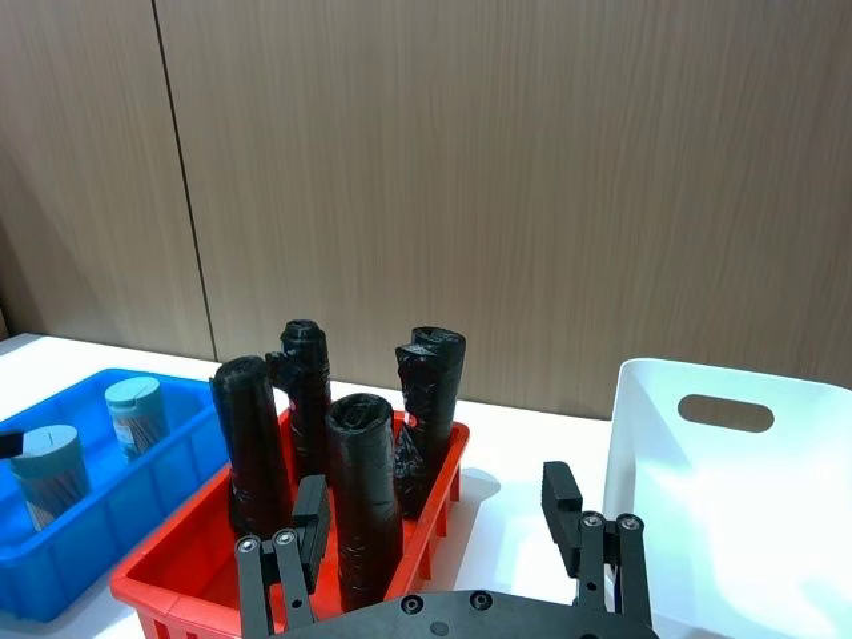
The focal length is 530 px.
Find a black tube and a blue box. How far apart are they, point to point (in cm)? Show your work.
Black tube: pixel (258, 498), depth ≈ 39.2 cm
Blue box: pixel (48, 566), depth ≈ 35.8 cm
Difference across the image ≈ 13.9 cm
Depth difference = 39.2 − 35.8 = 3.4 cm
Distance = √(difference across the image² + depth difference²) = √(13.9² + 3.4²) = 14.3 cm
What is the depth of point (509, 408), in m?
0.646
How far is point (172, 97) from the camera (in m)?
0.635
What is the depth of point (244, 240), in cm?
67.6
